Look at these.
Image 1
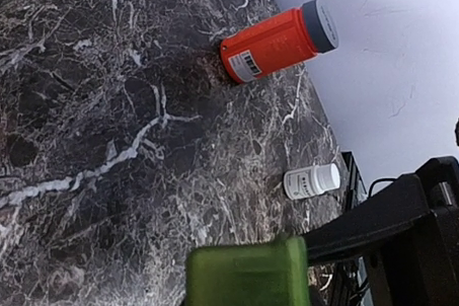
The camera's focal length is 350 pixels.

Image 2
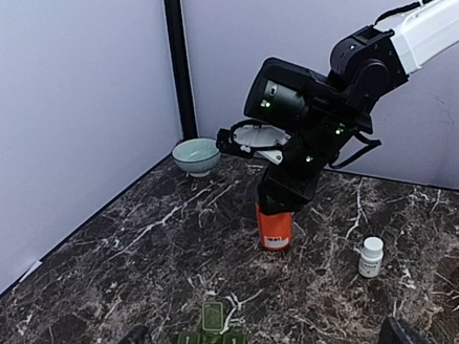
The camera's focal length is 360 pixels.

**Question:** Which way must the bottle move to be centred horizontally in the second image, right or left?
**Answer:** left

